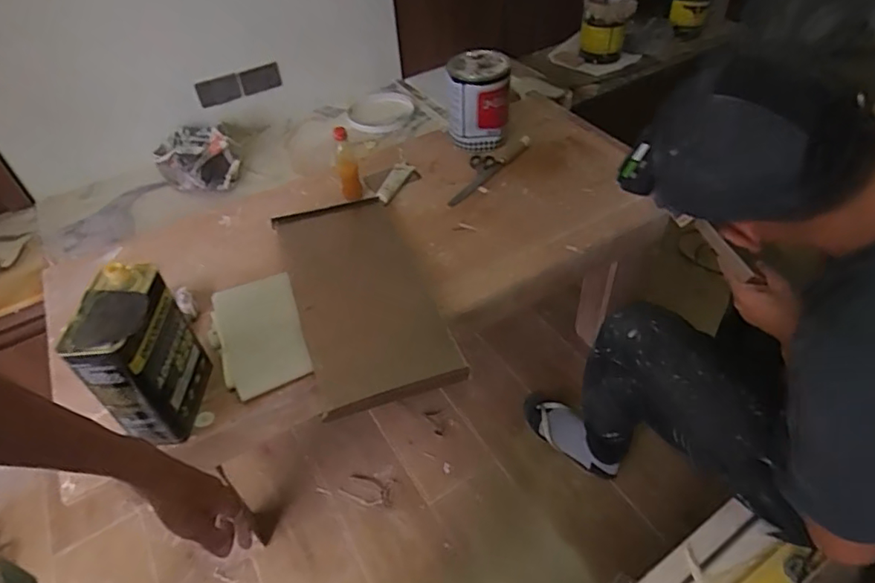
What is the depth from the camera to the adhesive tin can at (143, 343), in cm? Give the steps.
Edges: (86, 287), (197, 416)
Physical size across the view ≈ 26.2 cm
Size in the image = sqrt((197 - 86)^2 + (416 - 287)^2) = 170 px
Focal length ≈ 540 px
Distance from the camera = focal length * physical size / size in the image = 540 * 26.2 / 170 = 83.2 cm
